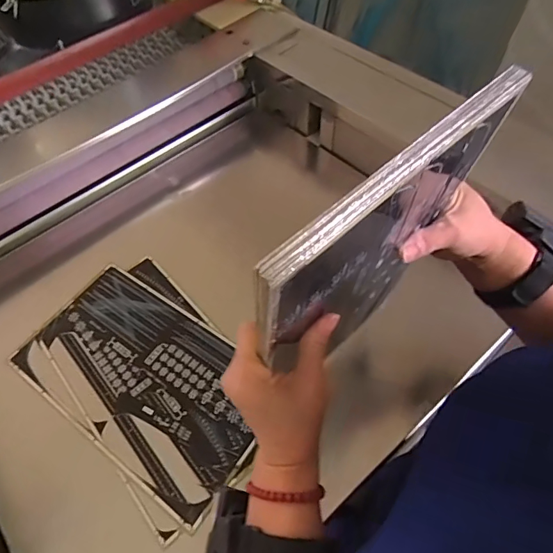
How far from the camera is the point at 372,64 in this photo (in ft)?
2.500

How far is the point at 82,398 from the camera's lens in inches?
22.00

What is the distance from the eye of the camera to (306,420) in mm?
324

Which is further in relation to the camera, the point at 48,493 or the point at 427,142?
the point at 48,493

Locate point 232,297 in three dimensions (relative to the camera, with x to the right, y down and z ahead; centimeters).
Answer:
(-12.1, 5.4, 118.8)

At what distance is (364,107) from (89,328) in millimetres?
535

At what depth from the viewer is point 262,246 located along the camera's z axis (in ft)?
3.546

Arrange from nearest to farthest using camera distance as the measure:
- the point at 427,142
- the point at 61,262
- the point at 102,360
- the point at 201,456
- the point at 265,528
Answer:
1. the point at 427,142
2. the point at 265,528
3. the point at 201,456
4. the point at 102,360
5. the point at 61,262

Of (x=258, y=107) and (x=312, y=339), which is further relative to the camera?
(x=258, y=107)

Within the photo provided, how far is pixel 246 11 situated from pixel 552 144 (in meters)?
0.869

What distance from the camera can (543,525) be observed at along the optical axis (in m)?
0.202

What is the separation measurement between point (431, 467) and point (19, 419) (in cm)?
73.5

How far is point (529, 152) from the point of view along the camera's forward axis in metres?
1.243

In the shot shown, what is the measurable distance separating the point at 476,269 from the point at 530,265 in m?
0.043

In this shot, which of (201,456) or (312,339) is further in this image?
(201,456)

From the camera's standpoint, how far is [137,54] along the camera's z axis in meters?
0.925

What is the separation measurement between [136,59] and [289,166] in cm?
40.4

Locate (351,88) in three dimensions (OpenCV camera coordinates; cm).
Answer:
(12.2, -31.4, 74.8)

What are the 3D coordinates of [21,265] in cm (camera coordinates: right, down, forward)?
(-46.5, -2.1, 78.3)

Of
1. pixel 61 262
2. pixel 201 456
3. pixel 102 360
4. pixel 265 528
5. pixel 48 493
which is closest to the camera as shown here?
pixel 265 528

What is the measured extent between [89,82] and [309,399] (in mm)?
843

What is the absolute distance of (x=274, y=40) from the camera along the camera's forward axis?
2.792 ft

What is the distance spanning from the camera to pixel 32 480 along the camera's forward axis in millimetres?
703
